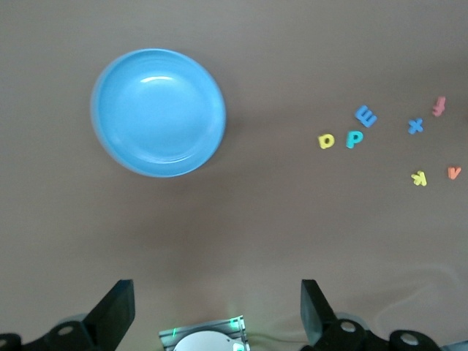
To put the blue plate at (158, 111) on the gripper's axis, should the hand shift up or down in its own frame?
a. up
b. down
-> a. up
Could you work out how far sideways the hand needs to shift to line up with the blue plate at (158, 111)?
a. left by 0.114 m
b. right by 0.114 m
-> a. left by 0.114 m
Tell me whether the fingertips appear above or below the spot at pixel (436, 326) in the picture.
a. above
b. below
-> a. above
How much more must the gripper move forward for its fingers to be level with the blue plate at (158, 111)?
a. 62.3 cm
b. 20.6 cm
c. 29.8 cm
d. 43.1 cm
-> c. 29.8 cm
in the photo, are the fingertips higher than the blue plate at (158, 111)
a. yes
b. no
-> b. no
